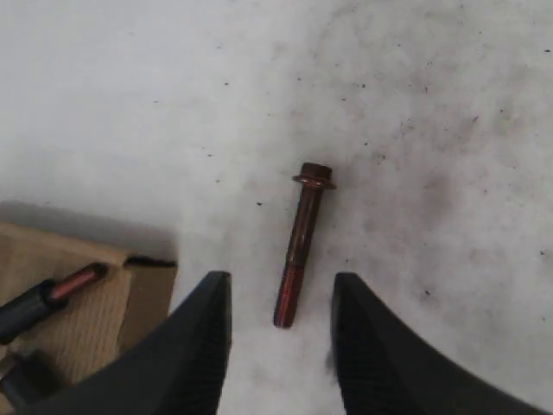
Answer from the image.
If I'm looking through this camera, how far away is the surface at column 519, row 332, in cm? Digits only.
16.8
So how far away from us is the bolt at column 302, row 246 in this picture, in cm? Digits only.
19.1
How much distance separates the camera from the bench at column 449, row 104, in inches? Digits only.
7.6
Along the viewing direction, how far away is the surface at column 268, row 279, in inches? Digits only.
8.0
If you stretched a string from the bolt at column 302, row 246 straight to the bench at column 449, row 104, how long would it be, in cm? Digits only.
9.2
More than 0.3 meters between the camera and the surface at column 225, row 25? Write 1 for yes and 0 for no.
0
